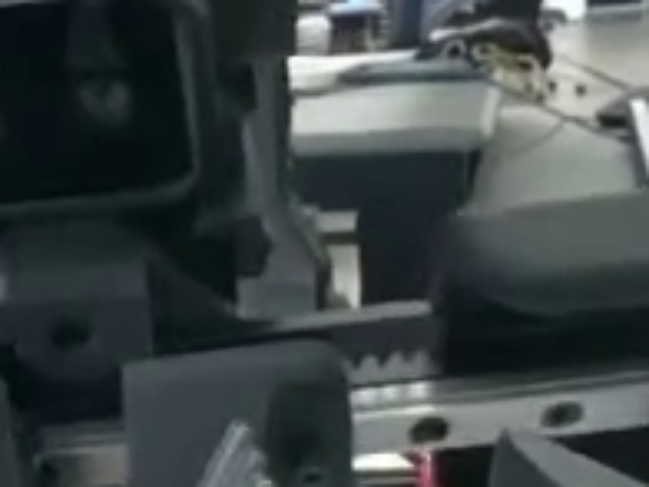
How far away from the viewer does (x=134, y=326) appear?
150 mm

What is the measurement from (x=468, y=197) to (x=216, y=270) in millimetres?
751

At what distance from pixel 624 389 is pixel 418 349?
29mm

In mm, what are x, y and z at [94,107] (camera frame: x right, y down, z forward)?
(-31, -18, 142)

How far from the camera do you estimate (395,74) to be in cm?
108.3

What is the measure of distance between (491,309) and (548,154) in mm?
907

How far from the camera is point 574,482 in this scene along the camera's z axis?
9.5cm

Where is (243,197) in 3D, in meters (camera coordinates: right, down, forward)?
(-0.013, -0.007, 0.160)

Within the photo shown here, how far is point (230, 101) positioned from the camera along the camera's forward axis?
0.503 feet

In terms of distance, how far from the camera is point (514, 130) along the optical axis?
3.554ft

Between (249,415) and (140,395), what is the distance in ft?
0.047

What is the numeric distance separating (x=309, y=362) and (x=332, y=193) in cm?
74.5

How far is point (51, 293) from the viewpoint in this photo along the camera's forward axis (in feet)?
0.484

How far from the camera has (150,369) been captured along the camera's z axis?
139 millimetres

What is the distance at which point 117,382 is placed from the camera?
154mm

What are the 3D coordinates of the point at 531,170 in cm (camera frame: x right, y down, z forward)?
(17.8, -6.3, 99.9)

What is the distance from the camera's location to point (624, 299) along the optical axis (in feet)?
0.512

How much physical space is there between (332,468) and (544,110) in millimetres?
1046
